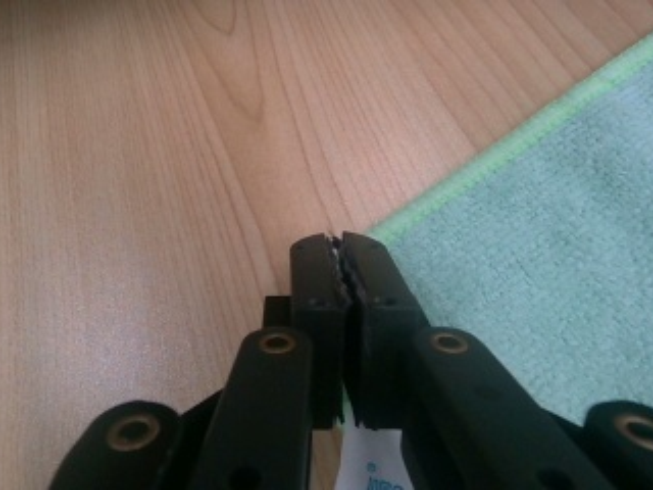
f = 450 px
**Checking: how far is the white label at x=368, y=464 from my camera right now? In cm, please. Format: JSON**
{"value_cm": 8.2}

**Depth reading at the cloth at x=598, y=246? In cm, please. Format: JSON**
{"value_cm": 11.8}

**Need depth of point x=86, y=470 from the camera. In cm, please. Format: JSON**
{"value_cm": 4.8}

**Need depth of point x=131, y=292 from the camera. In cm, please. Format: JSON**
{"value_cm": 11.8}

